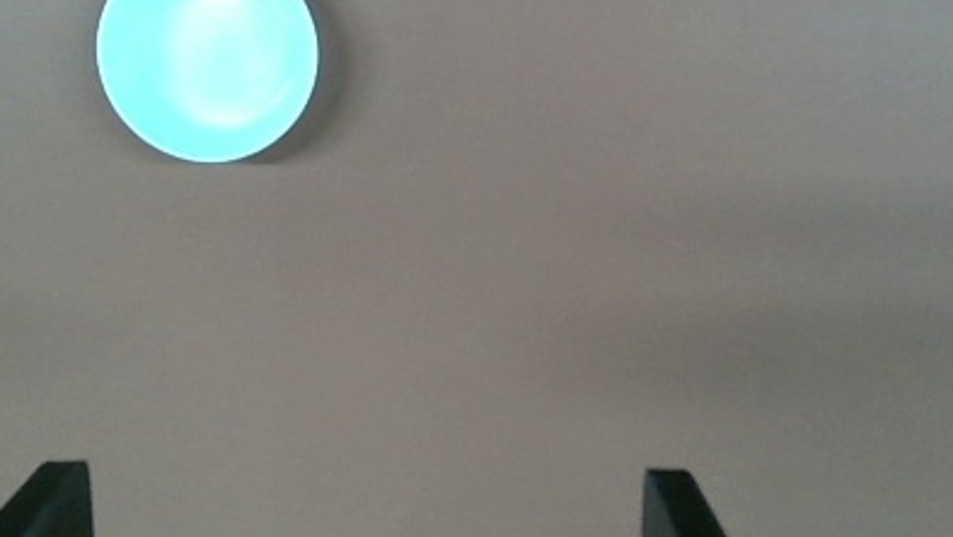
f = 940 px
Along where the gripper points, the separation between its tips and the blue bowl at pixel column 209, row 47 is 15.6 in.
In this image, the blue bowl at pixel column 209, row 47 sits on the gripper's left.
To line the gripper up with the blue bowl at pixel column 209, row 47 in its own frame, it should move 4.7 in left and 2.9 in up.
